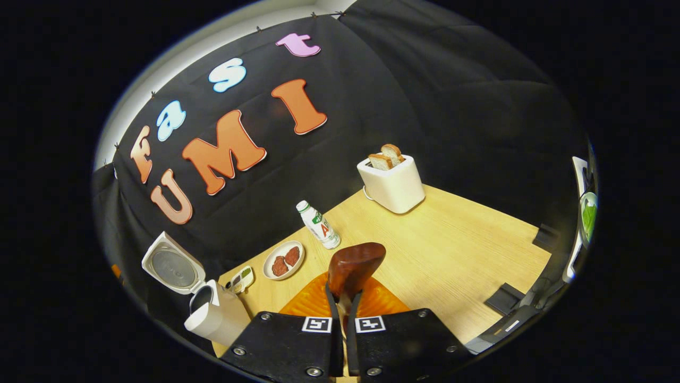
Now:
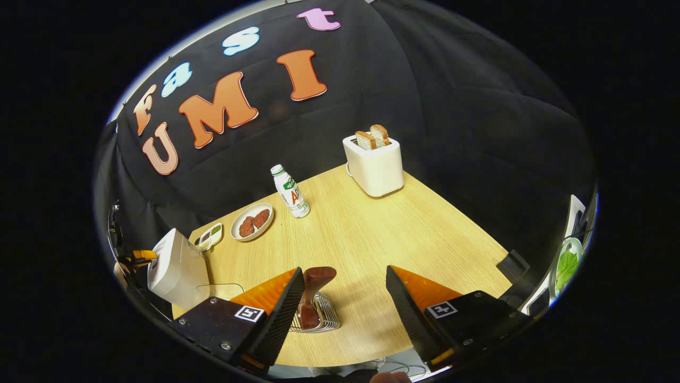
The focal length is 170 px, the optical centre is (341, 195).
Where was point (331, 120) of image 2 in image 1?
[337, 149]
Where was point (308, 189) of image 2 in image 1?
[333, 219]
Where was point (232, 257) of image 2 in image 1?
[271, 295]
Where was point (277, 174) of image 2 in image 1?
[303, 210]
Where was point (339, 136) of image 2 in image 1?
[350, 163]
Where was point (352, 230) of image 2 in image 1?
[390, 248]
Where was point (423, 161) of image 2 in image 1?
[432, 170]
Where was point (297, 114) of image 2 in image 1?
[304, 148]
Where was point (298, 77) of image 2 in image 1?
[296, 109]
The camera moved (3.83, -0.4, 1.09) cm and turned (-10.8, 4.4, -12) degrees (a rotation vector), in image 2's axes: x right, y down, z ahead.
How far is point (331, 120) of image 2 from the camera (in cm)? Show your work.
Match in image 1: (337, 149)
Lens distortion: too large to triangulate
Estimated depth ≈ 68.8 cm
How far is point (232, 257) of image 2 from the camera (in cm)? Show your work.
Match in image 1: (271, 295)
Lens distortion: too large to triangulate
Estimated depth ≈ 45.4 cm
